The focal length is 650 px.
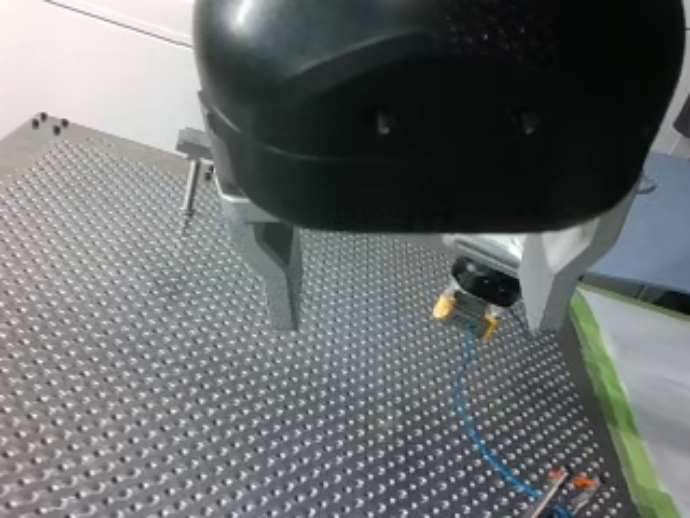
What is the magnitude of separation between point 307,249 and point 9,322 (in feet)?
1.241

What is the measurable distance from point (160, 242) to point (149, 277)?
74mm

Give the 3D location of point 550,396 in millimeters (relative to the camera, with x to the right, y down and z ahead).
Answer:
(242, 161, 760)

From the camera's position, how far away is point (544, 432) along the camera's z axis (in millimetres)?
699

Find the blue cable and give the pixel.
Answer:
[462, 404]

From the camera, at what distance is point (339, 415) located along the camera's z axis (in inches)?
24.72

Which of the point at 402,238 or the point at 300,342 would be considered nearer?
the point at 300,342

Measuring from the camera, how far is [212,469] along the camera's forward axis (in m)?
0.532

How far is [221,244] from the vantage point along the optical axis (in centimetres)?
81.8

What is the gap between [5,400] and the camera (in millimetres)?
529

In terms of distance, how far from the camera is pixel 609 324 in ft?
3.159

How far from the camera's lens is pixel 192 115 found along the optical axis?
4.709 ft

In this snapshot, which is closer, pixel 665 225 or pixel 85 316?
pixel 85 316

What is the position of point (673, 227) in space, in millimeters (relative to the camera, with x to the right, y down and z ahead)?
(632, -60, 1245)

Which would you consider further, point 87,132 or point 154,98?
point 154,98

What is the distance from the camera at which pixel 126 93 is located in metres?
1.411

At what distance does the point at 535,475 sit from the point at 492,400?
102 millimetres

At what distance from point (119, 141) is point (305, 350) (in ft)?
1.552
